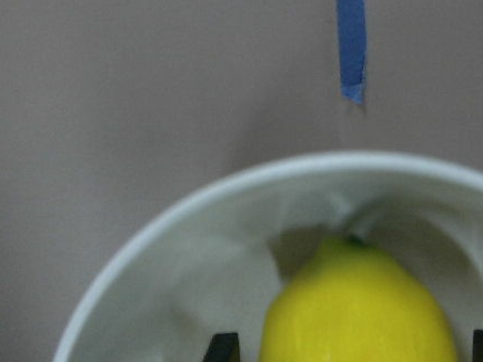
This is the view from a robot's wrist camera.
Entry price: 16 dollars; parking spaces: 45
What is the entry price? The entry price is 16 dollars.
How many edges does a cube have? Twelve edges
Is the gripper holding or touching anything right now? The gripper doesn't seem to be holding anything, though its dark tips are close to a yellow object.
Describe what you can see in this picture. A blurry close-up shows a yellow, lemon-like object in a white bowl on a grey surface, with a strip of blue tape nearby and dark gripper tips at the bottom and right edges.
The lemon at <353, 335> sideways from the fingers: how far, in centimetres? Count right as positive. -0.2
